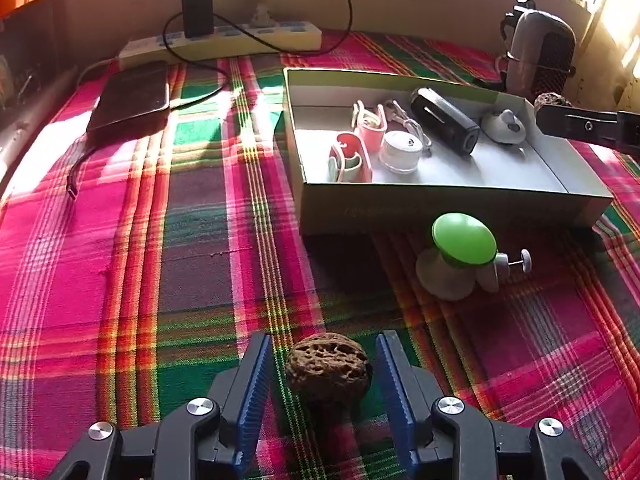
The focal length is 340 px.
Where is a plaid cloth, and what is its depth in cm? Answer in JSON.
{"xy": [106, 306], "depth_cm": 14.2}
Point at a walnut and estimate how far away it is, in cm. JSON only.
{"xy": [327, 368], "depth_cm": 11.0}
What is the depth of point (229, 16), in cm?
41.3
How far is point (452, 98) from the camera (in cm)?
27.3
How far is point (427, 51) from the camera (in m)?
0.447
